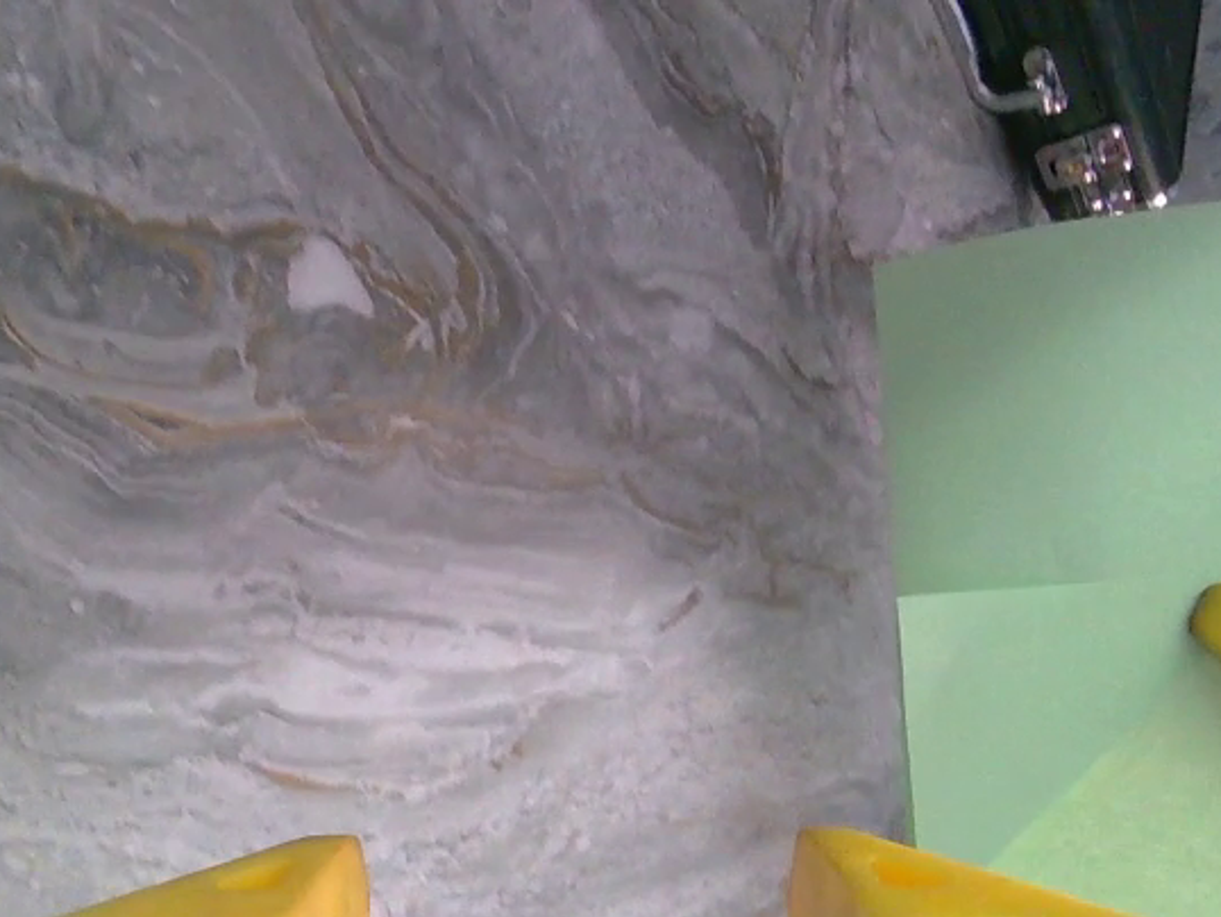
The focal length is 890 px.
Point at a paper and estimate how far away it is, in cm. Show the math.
Position in the image: (1083, 402)
Edge pixels: (1067, 225), (1104, 753)
Size in the image = √((1104 − 1067)² + (753 − 225)²) = 529 px
True size ≈ 14.7 cm
Depth = focal length × true size / size in the image = 890 × 14.7 / 529 = 24.7 cm
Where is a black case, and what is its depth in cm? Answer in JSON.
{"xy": [1104, 153], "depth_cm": 46.2}
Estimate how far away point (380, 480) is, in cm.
21.3
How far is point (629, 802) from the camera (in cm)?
26.9
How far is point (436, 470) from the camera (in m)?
0.224
